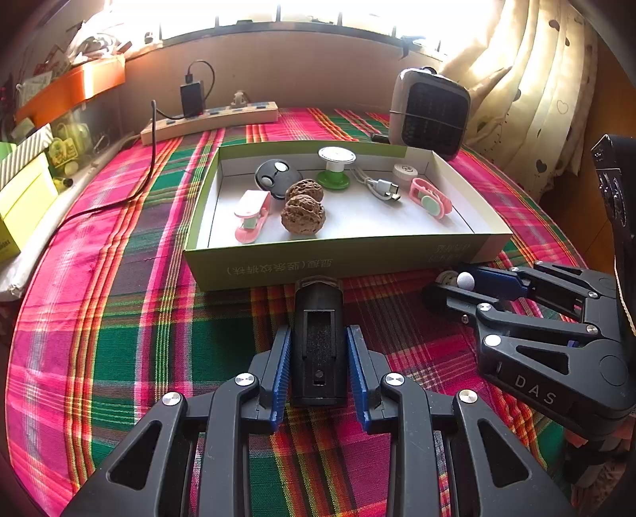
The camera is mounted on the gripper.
(1) The spot at pixel (274, 354) closer than 70 mm to the lens?
Solution: no
(2) Depth reading at the spot at pixel (486, 166)? No need to be exact.
Solution: 371 mm
(3) Give me the direct distance from the spot at pixel (337, 441) to the spot at pixel (340, 354). No need to be exact.
Solution: 44 mm
